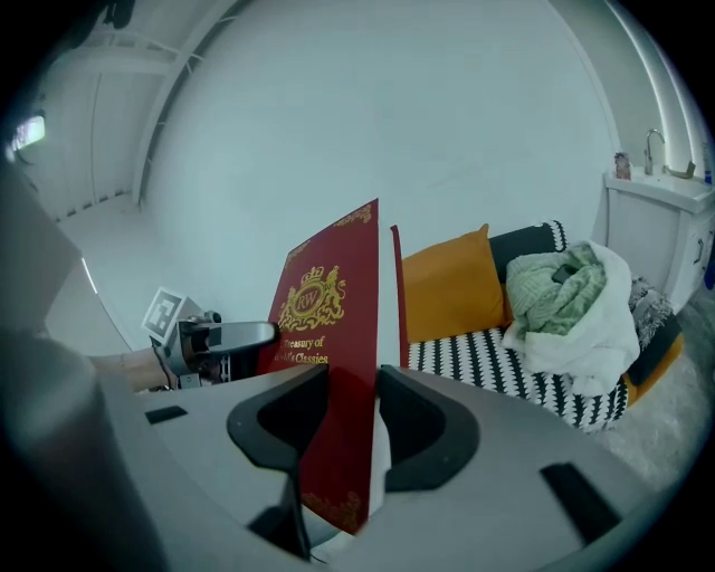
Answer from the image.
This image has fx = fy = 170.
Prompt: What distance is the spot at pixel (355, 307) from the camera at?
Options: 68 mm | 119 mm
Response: 119 mm

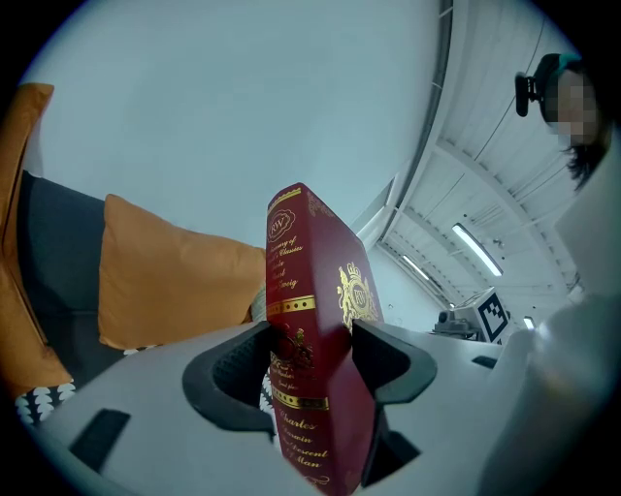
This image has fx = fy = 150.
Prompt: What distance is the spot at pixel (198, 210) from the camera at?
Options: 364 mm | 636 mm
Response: 364 mm

